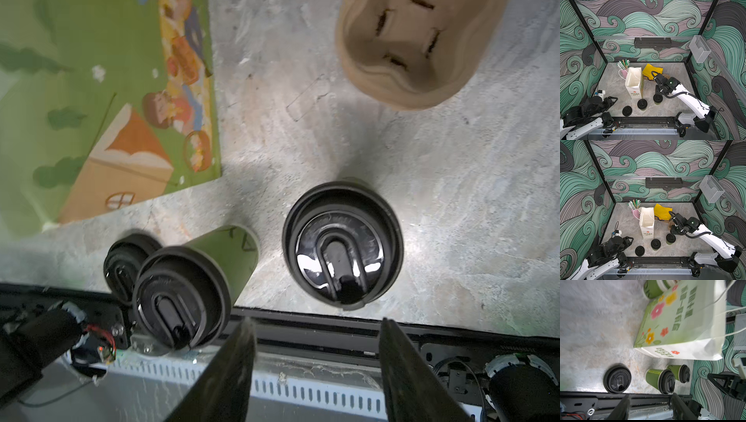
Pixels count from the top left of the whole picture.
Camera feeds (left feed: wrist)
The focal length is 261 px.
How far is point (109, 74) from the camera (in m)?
0.188
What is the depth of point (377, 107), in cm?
27.2
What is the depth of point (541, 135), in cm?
24.9
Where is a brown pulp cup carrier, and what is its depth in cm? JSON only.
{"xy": [416, 36], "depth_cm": 22.3}
